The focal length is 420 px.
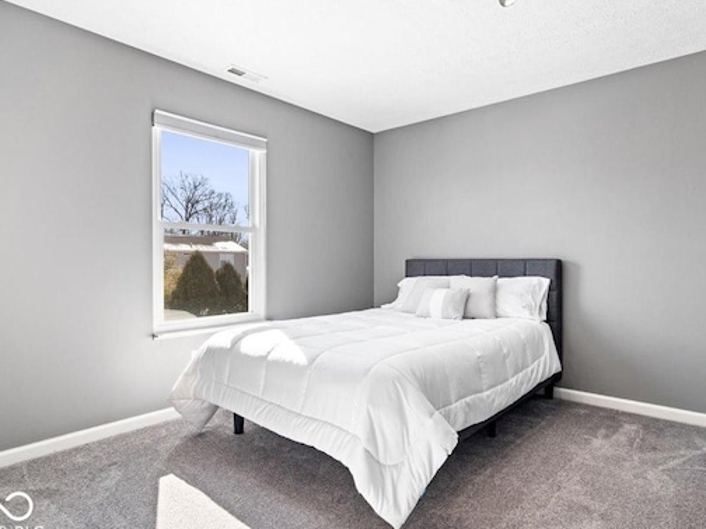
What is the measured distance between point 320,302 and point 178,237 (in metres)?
1.56

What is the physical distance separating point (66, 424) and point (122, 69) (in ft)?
7.87

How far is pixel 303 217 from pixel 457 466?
271 cm

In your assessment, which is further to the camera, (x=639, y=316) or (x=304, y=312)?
(x=304, y=312)

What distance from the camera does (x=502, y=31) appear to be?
269 centimetres

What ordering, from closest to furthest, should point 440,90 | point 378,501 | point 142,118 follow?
point 378,501, point 142,118, point 440,90

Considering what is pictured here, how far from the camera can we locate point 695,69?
287cm

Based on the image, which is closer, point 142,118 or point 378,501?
point 378,501

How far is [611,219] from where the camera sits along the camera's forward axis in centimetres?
326

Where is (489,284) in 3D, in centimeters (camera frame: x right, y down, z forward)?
(117, 17, 348)

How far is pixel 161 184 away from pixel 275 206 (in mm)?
999

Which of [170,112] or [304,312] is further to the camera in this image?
[304,312]

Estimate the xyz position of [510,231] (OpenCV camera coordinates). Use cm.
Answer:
(150, -31, 385)

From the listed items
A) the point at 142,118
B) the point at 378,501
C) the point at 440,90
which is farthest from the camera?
the point at 440,90

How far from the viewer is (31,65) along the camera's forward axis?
8.74 feet

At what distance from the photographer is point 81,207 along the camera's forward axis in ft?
9.36

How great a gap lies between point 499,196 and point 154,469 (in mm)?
3436

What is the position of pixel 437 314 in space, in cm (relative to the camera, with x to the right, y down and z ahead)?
(70, 41, 338)

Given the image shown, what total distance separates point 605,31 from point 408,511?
3081 mm

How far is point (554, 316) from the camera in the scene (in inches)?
136

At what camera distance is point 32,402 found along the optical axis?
268cm

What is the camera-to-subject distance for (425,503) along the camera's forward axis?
2007 millimetres

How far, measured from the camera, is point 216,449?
8.75 ft
